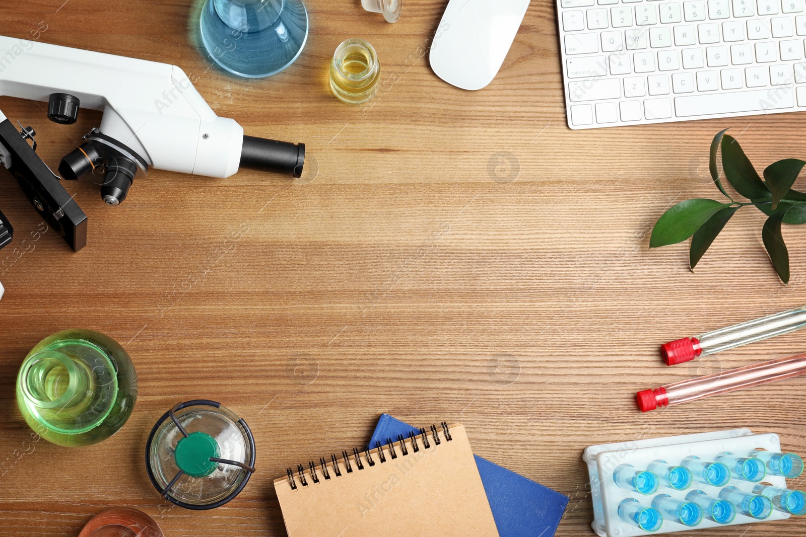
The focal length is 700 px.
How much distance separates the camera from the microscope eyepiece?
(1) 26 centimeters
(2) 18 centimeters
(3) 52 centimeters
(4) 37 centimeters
3
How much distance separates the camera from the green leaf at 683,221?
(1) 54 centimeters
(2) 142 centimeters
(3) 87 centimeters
1
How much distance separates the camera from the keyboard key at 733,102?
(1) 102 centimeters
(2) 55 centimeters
2
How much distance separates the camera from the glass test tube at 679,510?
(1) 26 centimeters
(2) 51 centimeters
2
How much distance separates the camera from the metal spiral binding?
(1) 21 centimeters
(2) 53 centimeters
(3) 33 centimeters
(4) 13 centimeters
2
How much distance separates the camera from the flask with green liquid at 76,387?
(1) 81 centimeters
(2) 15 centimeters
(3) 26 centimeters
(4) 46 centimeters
4
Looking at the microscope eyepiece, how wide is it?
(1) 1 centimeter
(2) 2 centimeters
2
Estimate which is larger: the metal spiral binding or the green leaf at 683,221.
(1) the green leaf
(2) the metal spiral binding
2
